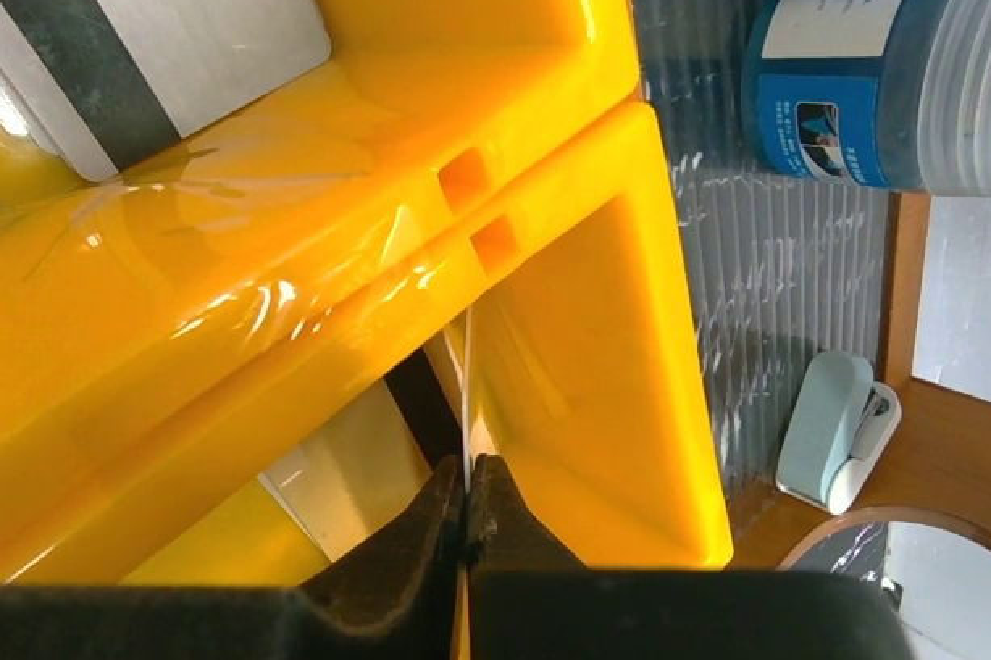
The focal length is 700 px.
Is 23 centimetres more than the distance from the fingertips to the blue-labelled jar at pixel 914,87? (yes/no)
Yes.
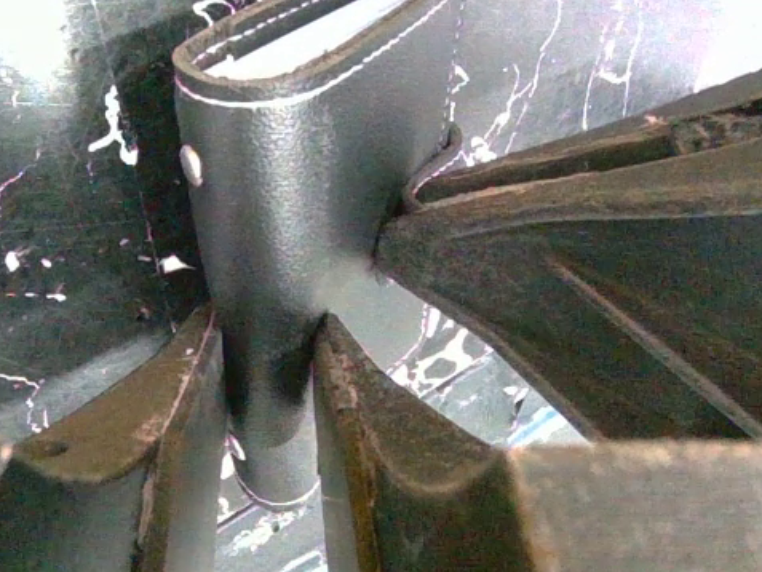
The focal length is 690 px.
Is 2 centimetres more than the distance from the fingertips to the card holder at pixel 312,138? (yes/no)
No.
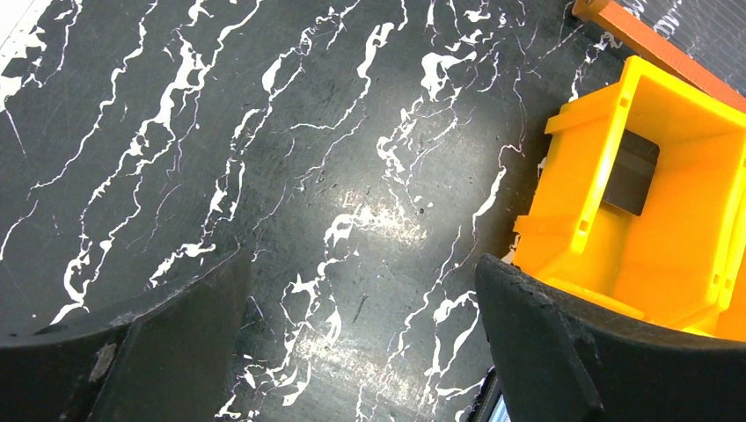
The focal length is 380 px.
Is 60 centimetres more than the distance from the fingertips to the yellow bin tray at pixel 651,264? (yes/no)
Yes.
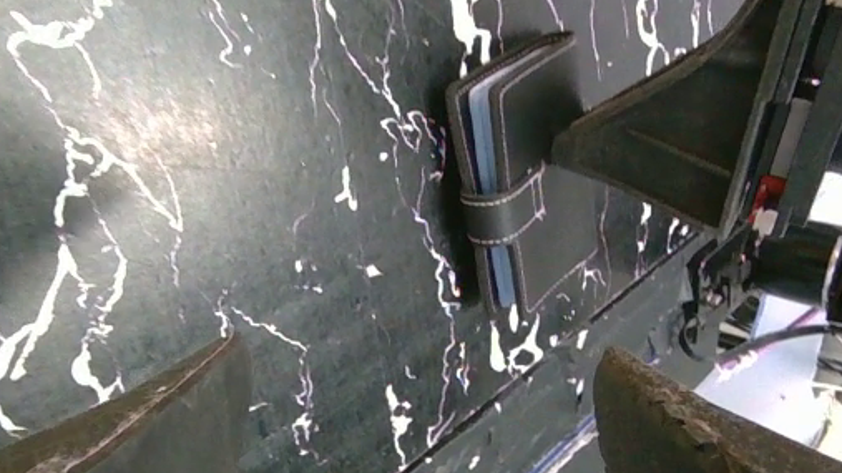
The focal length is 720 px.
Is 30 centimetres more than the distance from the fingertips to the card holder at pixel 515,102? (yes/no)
Yes.
